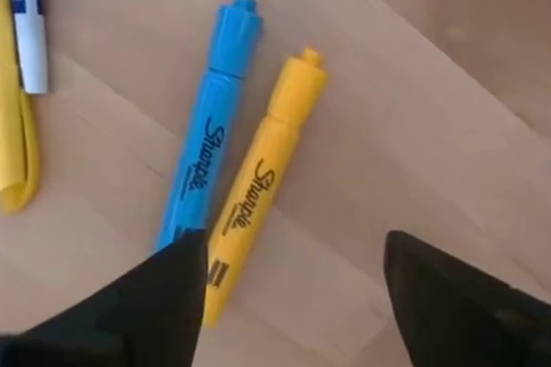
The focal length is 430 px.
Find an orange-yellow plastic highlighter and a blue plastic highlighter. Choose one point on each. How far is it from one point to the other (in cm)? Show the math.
Orange-yellow plastic highlighter: at (262, 188), depth ≈ 16.8 cm
Blue plastic highlighter: at (209, 125), depth ≈ 16.2 cm
Offset across the image ≈ 3.1 cm
Depth offset = 16.8 - 16.2 = 0.6 cm
Total distance = √(offset across the image² + depth offset²) = √(3.1² + 0.6²) = 3.2 cm
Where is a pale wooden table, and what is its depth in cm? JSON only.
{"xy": [526, 93], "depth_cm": 17.4}
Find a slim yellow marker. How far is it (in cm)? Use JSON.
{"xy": [4, 72], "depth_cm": 16.6}
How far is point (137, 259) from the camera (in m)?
0.19
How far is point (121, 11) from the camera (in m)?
0.17
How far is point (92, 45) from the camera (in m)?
0.17
